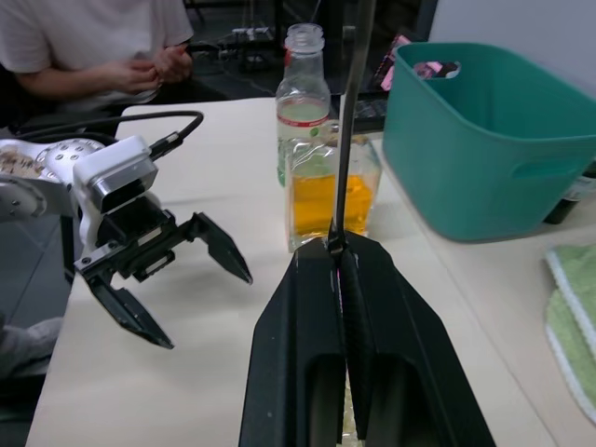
Input: How much distance separates the camera from the spot at (327,134) in cm? Digits only.
Output: 34.7
Input: Checking: how far is the spot at (70,332) from my camera right now in cm? Digits only.
Output: 32.6
Input: depth of the spot at (62,165)
Measure in cm. Digits only.
Output: 29.7
Input: Work out how much farther the spot at (132,39) lies from the camera than the spot at (312,197) does. Measure in cm. Digits only.
Output: 53.7
Input: Which is nearer in depth, the spot at (145,163) or the spot at (318,60)?
Output: spot at (145,163)
